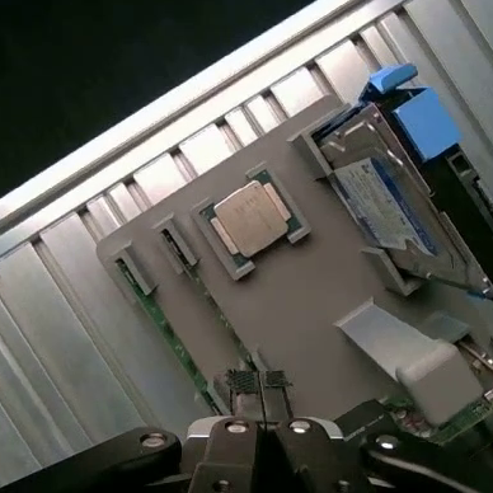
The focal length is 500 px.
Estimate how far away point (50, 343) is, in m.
0.355
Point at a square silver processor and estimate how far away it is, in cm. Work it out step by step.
Position in the image: (250, 216)
Opposite edges: (236, 192), (270, 244)
Span in pixels = √((270 - 236)² + (244 - 192)²) = 62 px
Actual span ≈ 4.3 cm
Depth = focal length · actual span / span in pixels = 500 · 4.3 / 62 = 34.7 cm
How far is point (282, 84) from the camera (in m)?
0.372
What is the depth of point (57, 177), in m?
0.361
